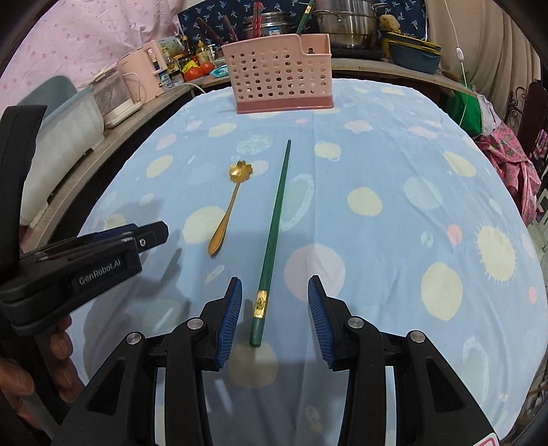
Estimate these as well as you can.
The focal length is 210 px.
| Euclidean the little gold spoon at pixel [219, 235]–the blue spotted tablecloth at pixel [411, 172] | 21.7 cm |
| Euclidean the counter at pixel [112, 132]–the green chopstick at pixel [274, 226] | 62.3 cm |
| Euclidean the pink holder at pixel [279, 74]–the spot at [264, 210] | 26.2 cm |
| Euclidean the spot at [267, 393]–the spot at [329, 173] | 20.5 cm |
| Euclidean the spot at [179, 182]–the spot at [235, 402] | 25.1 cm |
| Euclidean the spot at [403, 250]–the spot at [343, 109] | 28.0 cm |
